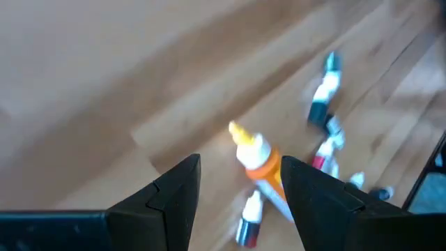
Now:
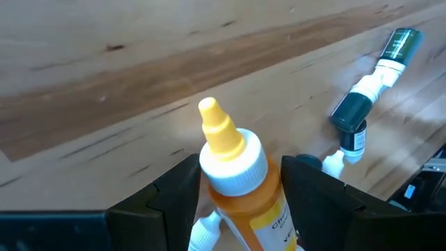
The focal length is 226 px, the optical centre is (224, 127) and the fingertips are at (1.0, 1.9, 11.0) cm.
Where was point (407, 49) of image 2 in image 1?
[334, 64]
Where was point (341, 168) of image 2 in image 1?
[332, 147]
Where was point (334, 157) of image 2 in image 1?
[326, 144]
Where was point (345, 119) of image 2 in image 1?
[313, 118]
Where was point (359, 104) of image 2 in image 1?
[320, 107]
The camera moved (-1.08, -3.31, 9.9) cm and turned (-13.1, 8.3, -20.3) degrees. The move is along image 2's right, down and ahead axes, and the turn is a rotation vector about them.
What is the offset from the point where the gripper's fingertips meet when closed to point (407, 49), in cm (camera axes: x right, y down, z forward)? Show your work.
In image 1: (334, 64)
Lens distortion: small
With the camera's turn undone = (334, 64) rotated by (13.1, -8.3, 20.3) degrees = (326, 49)
Shift in x = 326 − 407 = -81 px
Pixels from centre = 326 − 224 = 102 px
Depth = (focal length × move right − pixels from centre × move ahead) / shift = (226 × (-1.08) − 102 × 9.9) / (-81) = (-244.08 − 1009.8) / (-81) = -1253.88 / (-81) = 15.5 cm
Right of the camera = (x − centre x) × depth / focal length = (407 − 224) × 15.5 / 226 = 12.6 cm
Down from the camera = (y − centre y) × depth / focal length = (49 − 127) × 15.5 / 226 = -5.3 cm
Offset = (right, down, depth) − fingertips = (12.6, -5.3, 15.5) − (1.0, 1.9, 11.0) = (11.6, -7.2, 4.5) cm
Between the fingers? no
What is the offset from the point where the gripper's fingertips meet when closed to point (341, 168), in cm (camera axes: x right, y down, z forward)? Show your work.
In image 1: (332, 147)
Lens distortion: small
With the camera's turn undone = (332, 147) rotated by (13.1, -8.3, 20.3) degrees = (290, 125)
Shift in x = 290 − 341 = -51 px
Pixels from centre = 290 − 224 = 66 px
Depth = (focal length × move right − pixels from centre × move ahead) / shift = (226 × (-1.08) − 66 × 9.9) / (-51) = (-244.08 − 653.4) / (-51) = -897.48 / (-51) = 17.6 cm
Right of the camera = (x − centre x) × depth / focal length = (341 − 224) × 17.6 / 226 = 9.1 cm
Down from the camera = (y − centre y) × depth / focal length = (168 − 127) × 17.6 / 226 = 3.2 cm
Offset = (right, down, depth) − fingertips = (9.1, 3.2, 17.6) − (1.0, 1.9, 11.0) = (8.1, 1.3, 6.6) cm
Between the fingers? no
